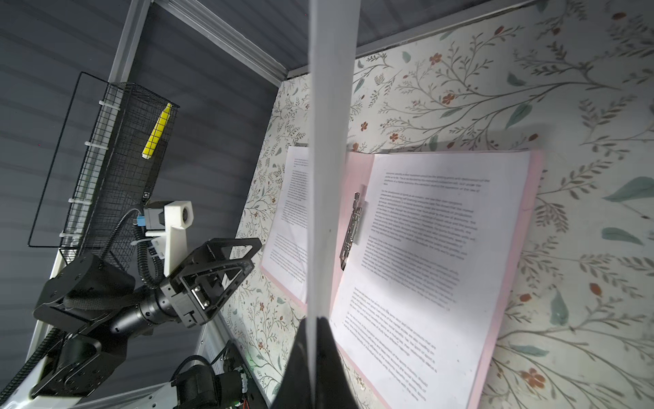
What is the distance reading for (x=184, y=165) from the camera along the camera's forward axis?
2.152 feet

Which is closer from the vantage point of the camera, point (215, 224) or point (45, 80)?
point (45, 80)

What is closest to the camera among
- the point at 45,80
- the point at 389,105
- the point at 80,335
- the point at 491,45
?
the point at 80,335

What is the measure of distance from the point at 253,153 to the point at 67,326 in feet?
1.934

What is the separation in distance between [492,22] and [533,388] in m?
0.407

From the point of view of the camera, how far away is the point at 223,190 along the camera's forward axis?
73.7cm

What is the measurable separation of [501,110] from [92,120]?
0.765 m

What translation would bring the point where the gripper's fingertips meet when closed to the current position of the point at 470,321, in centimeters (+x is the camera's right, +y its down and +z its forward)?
(15.7, 6.4, 13.6)

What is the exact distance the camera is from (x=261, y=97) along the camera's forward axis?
0.760 metres

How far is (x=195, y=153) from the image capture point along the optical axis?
66.7 centimetres

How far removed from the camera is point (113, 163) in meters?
0.547

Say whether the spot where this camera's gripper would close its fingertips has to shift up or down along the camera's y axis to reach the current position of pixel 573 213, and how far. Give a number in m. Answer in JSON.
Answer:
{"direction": "up", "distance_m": 0.038}

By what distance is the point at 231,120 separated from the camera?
713 millimetres

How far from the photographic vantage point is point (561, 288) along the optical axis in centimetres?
21.9

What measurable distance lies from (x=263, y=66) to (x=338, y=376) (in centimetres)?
81.4

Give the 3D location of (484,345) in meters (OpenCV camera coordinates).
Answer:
(0.160, 0.129, 0.217)

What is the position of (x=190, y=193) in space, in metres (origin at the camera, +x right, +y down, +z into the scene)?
(-0.370, -0.016, 0.680)

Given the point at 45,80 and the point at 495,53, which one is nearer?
the point at 495,53

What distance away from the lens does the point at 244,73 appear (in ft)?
2.324

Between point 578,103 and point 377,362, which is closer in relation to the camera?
point 578,103

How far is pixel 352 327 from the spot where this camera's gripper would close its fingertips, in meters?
0.298

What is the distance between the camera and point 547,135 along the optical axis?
0.817ft

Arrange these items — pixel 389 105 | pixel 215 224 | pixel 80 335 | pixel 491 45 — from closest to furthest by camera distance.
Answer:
pixel 80 335, pixel 491 45, pixel 389 105, pixel 215 224

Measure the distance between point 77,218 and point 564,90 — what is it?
863 millimetres

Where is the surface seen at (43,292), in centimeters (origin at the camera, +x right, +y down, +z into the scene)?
(-31.0, 9.9, 26.0)

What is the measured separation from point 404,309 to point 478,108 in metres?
0.266

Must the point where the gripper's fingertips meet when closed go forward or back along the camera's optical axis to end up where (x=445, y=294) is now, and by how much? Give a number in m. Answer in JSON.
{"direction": "forward", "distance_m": 0.161}
